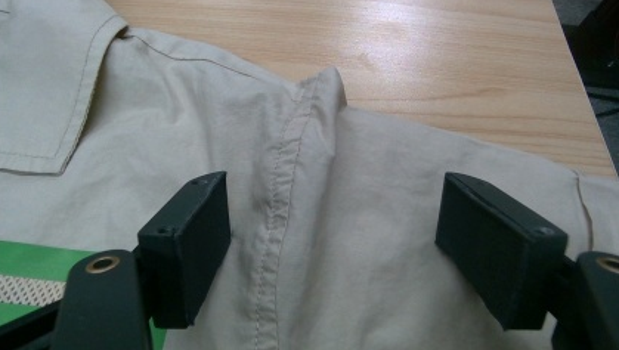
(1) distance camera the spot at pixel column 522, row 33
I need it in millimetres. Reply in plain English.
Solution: The spot at pixel column 522, row 33 is at a depth of 158 mm.
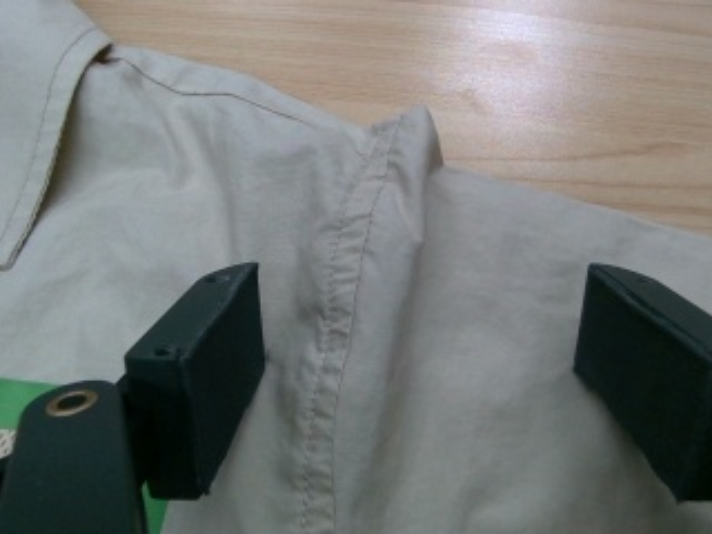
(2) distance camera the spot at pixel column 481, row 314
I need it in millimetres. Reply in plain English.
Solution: The spot at pixel column 481, row 314 is at a depth of 93 mm.
